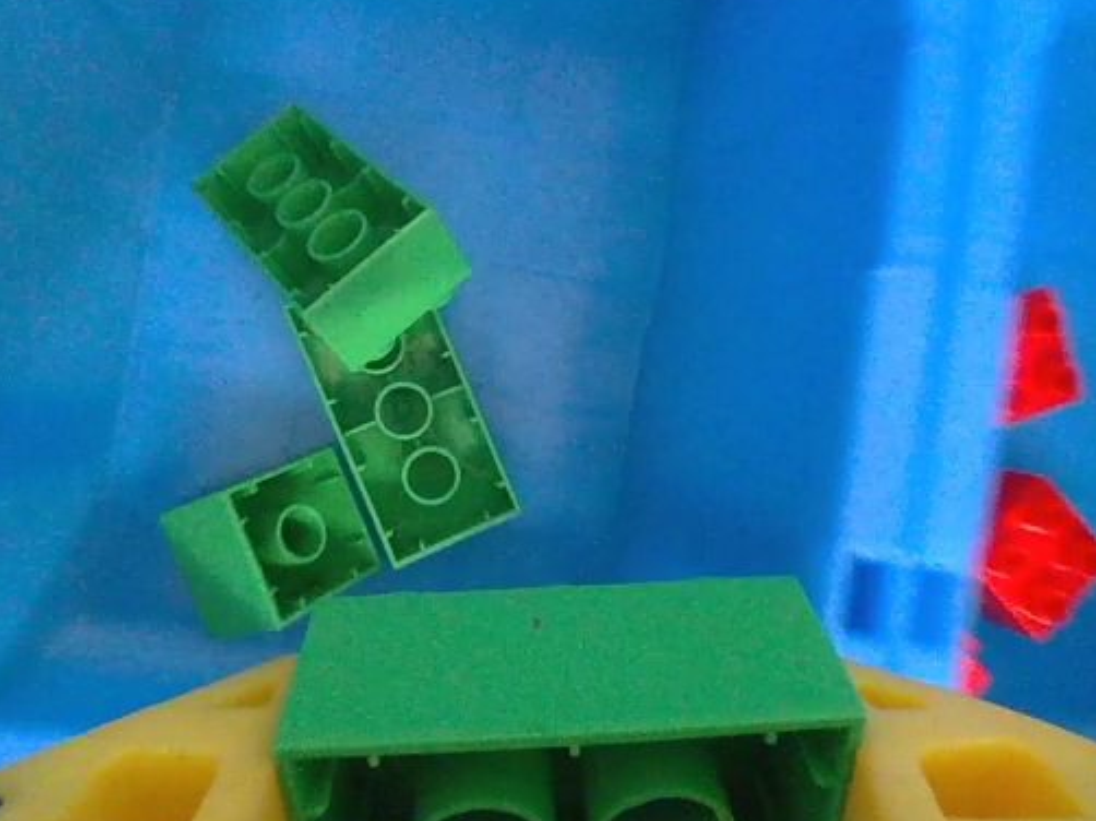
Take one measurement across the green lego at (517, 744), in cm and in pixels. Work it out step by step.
Real size: about 4.6 cm
Endpoints: (276, 744), (859, 744)
Size in pixels = 859 - 276 = 583 px
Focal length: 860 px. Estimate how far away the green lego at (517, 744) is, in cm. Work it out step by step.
Distance from the camera = focal length * real size / size in pixels = 860 * 4.6 / 583 = 6.8 cm
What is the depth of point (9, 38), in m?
0.133
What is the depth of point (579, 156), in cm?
22.3
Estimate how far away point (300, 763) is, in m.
0.070
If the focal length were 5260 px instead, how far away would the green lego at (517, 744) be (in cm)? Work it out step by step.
Distance from the camera = focal length * real size / size in pixels = 5260 * 4.6 / 583 = 41.5 cm
